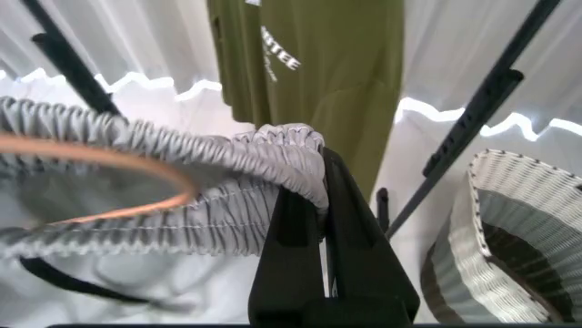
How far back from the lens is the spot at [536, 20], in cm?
34.7 centimetres, roughly.
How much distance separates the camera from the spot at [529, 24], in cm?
Roughly 35.4 centimetres from the viewpoint.
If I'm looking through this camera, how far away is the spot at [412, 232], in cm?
Around 104.9 centimetres.
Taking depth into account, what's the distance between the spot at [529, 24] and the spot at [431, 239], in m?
0.834 metres
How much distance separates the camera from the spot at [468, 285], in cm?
It's roughly 64.6 centimetres from the lens.
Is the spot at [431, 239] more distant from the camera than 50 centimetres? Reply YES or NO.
YES
